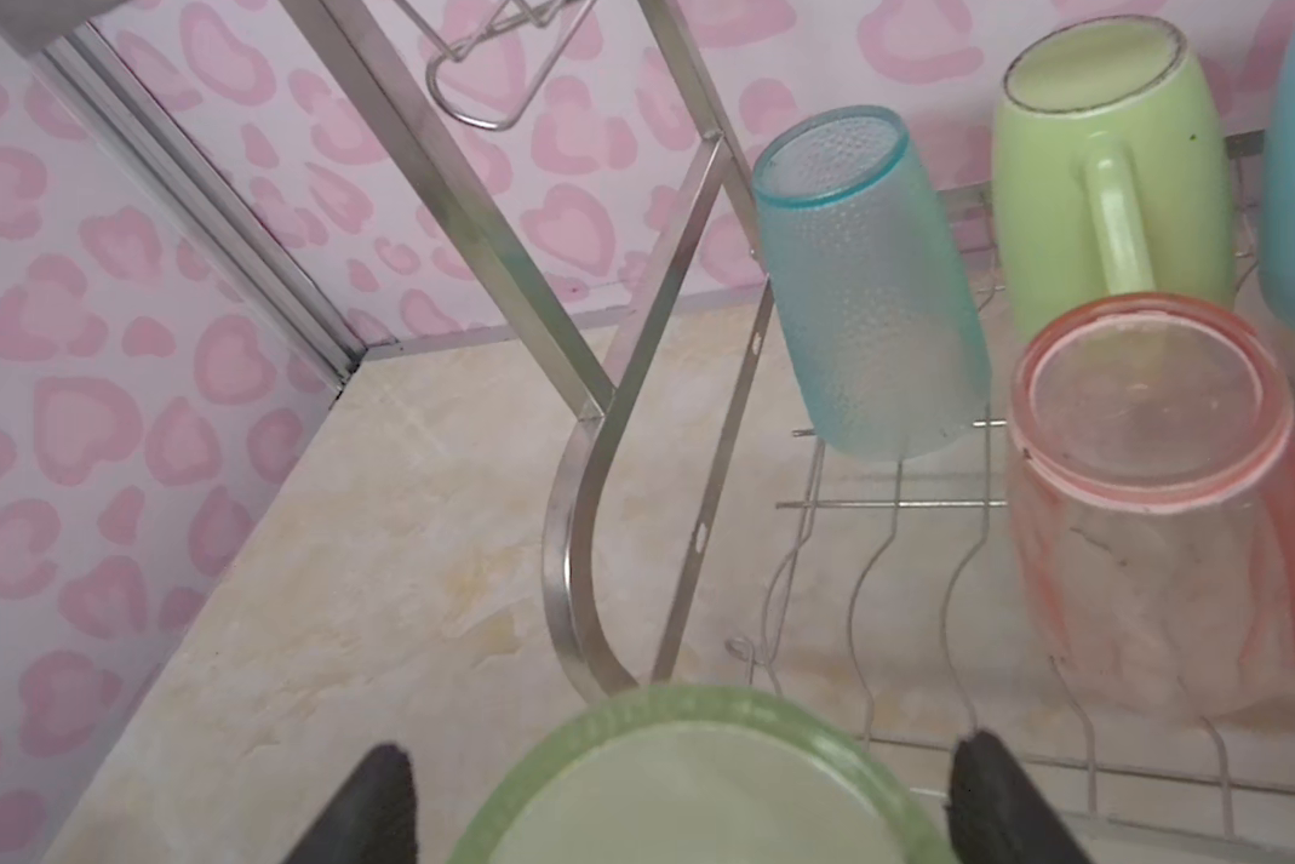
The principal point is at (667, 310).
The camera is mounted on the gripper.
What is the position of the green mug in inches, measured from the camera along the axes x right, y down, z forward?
[5.5, -1.8, 10.3]
